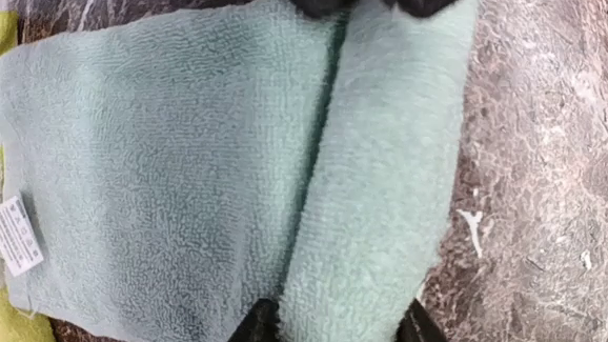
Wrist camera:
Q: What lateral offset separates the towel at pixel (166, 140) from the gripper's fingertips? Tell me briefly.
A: Best guess: 5.6cm to the left.
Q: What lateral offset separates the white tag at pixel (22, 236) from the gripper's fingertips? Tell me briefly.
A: Best guess: 13.8cm to the left.
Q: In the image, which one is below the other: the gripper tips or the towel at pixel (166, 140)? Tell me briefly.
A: The gripper tips appear below the towel at pixel (166, 140) in the image.
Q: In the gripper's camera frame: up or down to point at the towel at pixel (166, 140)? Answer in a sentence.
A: That's a move up.
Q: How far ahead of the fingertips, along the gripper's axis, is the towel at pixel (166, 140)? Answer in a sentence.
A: It's 3.6cm.
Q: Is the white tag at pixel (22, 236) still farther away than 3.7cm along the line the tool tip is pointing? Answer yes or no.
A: No
